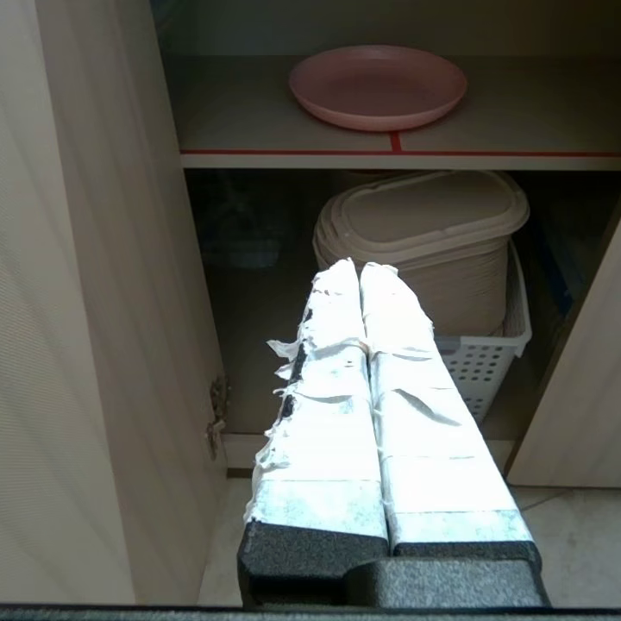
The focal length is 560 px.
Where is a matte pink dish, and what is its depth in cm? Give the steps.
Position in the image: (369, 87)
Endpoints: (291, 88), (466, 88)
Apparent span = 466 − 291 = 175 px
Real span ≈ 19.1 cm
Depth = focal length × real span ÷ apparent span = 560 × 19.1 ÷ 175 = 61.1 cm
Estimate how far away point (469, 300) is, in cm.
67.5
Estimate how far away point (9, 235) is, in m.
0.270
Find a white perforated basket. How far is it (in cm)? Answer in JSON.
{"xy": [477, 356], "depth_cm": 68.6}
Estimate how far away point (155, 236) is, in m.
0.465
